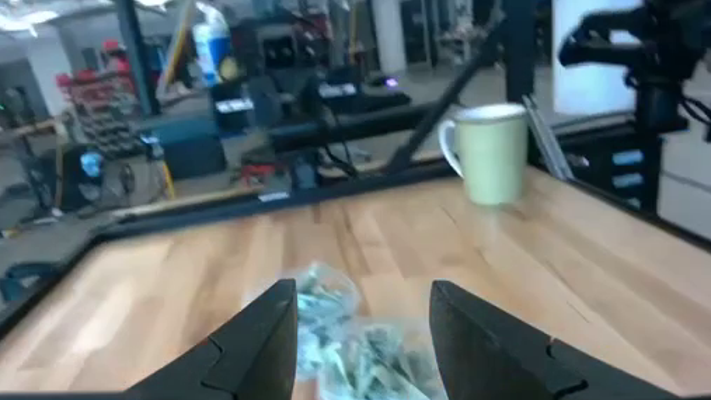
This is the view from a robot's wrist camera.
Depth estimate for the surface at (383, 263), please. 0.481 metres from the camera.
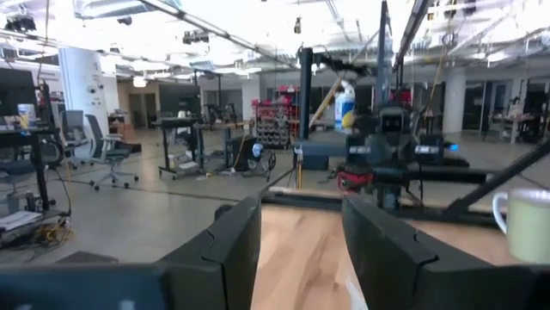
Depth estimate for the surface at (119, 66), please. 5.032 metres from the camera.
